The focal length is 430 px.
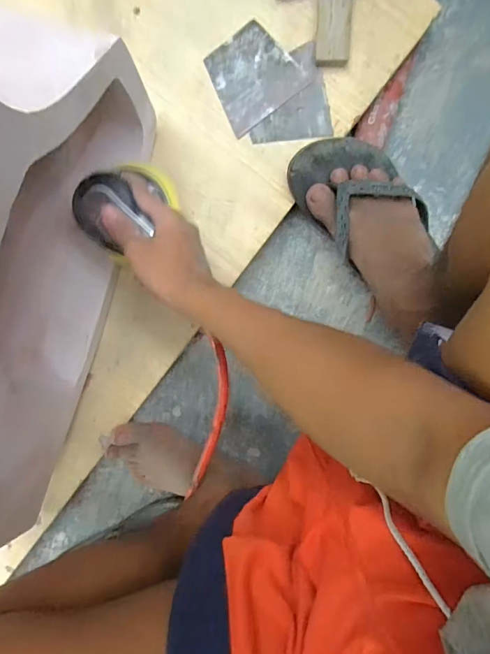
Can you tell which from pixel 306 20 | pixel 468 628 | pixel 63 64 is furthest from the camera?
pixel 306 20

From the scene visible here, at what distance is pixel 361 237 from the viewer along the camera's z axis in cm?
51.8

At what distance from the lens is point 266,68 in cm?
50.9

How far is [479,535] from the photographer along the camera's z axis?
19.3 centimetres

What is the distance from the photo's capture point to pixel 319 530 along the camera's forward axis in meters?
0.364

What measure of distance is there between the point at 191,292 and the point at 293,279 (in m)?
0.237

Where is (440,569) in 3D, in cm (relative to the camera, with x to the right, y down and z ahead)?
(12.7, 15.7, 27.6)

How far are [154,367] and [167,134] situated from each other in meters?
0.300

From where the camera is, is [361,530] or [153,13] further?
[153,13]

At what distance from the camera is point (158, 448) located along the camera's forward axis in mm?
609

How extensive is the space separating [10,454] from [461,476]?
0.430 meters

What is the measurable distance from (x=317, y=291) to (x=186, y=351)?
0.205m

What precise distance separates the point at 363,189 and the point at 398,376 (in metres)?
0.290

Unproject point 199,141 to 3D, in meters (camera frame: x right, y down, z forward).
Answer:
(-0.056, -0.232, 0.531)

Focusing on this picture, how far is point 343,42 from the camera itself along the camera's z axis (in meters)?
0.484

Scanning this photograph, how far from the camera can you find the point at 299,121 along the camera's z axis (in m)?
0.517

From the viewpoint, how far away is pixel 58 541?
67.1 cm

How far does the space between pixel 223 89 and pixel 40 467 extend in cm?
51.1

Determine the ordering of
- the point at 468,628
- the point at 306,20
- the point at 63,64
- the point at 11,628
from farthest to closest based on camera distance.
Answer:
the point at 306,20 > the point at 63,64 > the point at 11,628 > the point at 468,628

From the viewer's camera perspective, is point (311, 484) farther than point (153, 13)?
No

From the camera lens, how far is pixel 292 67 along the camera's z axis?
507mm

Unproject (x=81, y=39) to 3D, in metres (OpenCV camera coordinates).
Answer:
(-0.149, -0.262, 0.388)

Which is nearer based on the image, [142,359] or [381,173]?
[381,173]
